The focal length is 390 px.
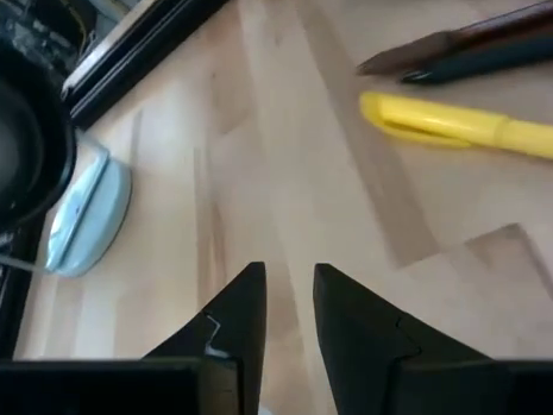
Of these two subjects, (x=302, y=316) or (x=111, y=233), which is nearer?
(x=302, y=316)

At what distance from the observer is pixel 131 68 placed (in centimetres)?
35.9

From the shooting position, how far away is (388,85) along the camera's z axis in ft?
0.598

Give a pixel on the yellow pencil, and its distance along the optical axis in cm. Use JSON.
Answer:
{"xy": [500, 132], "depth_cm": 13.6}

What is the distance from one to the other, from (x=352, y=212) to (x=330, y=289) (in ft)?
0.277

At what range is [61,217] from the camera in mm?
323

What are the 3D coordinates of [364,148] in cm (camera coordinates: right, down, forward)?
(3.9, -2.7, 17.7)

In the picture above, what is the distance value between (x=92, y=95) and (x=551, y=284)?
408mm

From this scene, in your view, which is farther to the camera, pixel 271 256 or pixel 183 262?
pixel 183 262

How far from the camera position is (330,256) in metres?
0.165

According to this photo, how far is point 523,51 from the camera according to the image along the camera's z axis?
0.145 meters

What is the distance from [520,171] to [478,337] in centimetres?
5.7

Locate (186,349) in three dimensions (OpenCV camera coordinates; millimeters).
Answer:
(-14, 22, 60)

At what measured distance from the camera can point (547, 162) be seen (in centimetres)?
13.1

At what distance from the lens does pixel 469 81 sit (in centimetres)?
15.9

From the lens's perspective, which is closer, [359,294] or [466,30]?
[359,294]

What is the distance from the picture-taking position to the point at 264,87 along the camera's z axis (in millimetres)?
240

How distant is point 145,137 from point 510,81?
0.256 m
